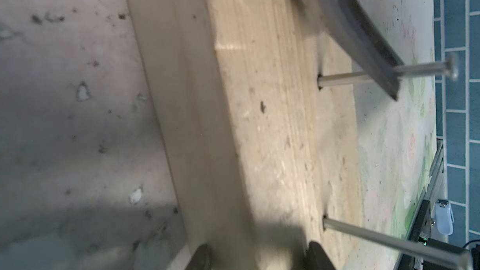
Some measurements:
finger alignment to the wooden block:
right: 0.1 centimeters, then up: 4.4 centimeters
